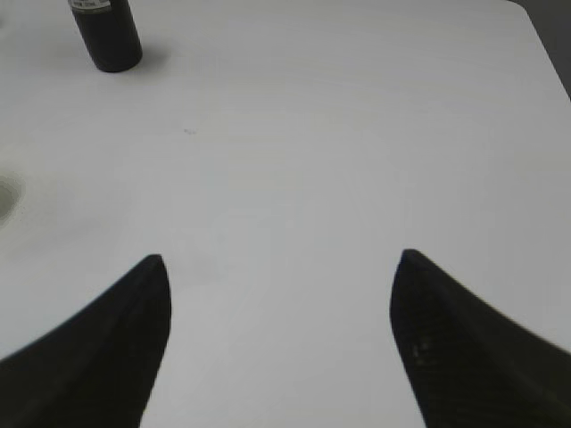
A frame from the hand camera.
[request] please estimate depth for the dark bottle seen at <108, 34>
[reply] 47.1 centimetres.
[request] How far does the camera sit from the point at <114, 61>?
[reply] 49.5 centimetres.
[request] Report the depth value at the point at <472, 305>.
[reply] 9.2 centimetres.
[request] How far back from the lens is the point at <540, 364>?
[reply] 7.1 centimetres.
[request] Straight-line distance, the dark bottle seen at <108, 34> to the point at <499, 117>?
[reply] 42.0 centimetres.
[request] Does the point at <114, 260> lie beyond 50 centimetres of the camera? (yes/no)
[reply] No.
